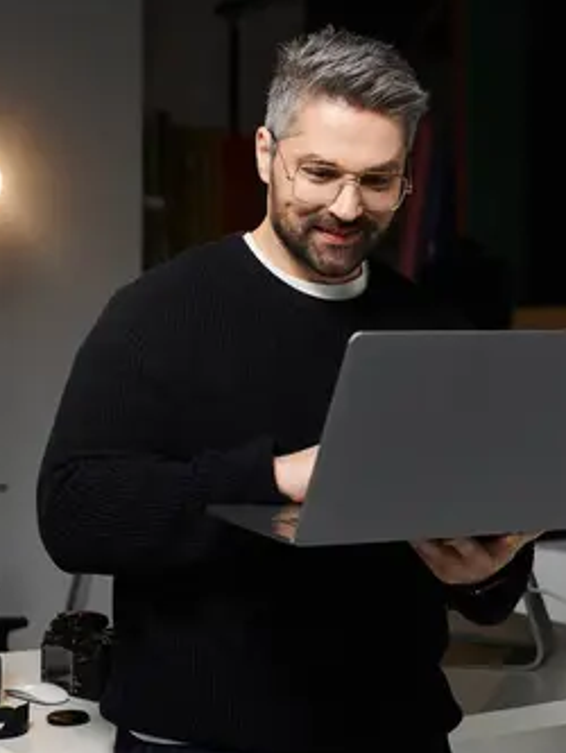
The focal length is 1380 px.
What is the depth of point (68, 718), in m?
1.721
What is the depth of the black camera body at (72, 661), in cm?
181.5
